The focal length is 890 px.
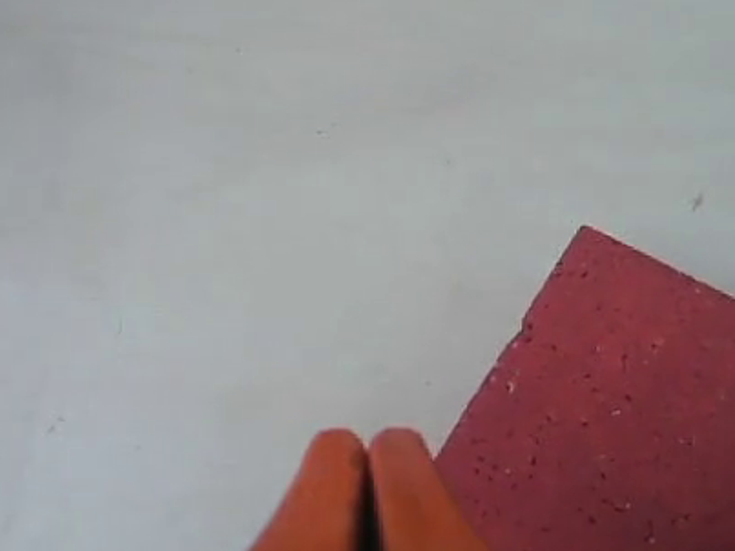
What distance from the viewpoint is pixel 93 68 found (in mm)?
345

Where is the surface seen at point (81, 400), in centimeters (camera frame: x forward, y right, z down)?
(30.7, -9.8, 4.3)

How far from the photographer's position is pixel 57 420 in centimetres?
30.4

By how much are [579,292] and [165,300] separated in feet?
0.475

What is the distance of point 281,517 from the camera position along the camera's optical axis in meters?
0.093

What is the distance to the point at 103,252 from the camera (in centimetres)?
32.3

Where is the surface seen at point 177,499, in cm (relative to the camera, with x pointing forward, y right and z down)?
(29.9, -6.3, 7.4)

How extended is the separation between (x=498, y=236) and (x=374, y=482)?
0.241 meters

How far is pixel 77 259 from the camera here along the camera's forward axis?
32.1cm

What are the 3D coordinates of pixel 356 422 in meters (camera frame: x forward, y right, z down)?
(0.310, -0.004, 0.051)

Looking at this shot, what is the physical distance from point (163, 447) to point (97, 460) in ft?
0.071

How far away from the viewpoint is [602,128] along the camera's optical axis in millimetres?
349

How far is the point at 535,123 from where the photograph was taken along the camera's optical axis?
34.8cm

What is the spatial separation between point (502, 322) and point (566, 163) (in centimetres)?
6.9

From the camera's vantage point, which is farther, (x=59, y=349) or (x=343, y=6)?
(x=343, y=6)

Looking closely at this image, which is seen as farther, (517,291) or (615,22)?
(615,22)

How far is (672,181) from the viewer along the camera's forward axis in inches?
13.52

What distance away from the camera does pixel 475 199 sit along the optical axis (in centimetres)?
33.7

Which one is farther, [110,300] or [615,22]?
[615,22]

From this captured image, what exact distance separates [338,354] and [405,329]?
0.085ft

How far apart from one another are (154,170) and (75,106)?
0.040m
